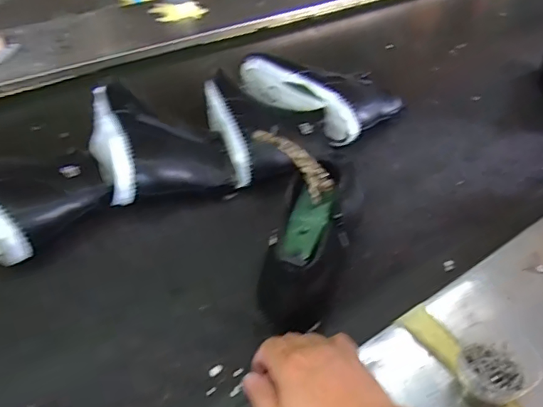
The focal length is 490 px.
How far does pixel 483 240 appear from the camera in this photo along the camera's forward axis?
1.918 feet

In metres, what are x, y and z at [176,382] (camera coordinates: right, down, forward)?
(-0.089, 0.169, 0.469)

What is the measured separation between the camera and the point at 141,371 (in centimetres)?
47.7

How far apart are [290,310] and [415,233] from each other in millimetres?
204

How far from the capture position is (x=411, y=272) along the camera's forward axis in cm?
55.7

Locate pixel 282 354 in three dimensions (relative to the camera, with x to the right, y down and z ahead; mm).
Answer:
(9, 121, 394)

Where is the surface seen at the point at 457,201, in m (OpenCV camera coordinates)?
(0.244, -0.003, 0.633)

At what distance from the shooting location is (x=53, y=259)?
0.567m

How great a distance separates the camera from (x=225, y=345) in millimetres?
493

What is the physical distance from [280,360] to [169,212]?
28.1cm

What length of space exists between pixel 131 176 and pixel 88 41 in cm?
48.8

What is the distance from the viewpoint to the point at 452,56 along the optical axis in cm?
99.2

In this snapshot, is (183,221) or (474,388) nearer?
(474,388)

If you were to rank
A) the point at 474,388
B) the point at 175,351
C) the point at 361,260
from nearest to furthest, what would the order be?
the point at 474,388
the point at 175,351
the point at 361,260

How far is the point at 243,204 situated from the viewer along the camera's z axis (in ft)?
1.976

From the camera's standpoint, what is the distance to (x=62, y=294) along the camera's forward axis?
0.535m

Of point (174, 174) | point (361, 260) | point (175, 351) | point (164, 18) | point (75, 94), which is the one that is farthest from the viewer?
point (164, 18)

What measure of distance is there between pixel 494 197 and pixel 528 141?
0.192m

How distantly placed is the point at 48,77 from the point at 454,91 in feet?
2.275

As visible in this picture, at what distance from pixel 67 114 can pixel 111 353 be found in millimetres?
455

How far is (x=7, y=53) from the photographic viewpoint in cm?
85.6

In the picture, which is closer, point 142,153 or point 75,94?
point 142,153

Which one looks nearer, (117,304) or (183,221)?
(117,304)
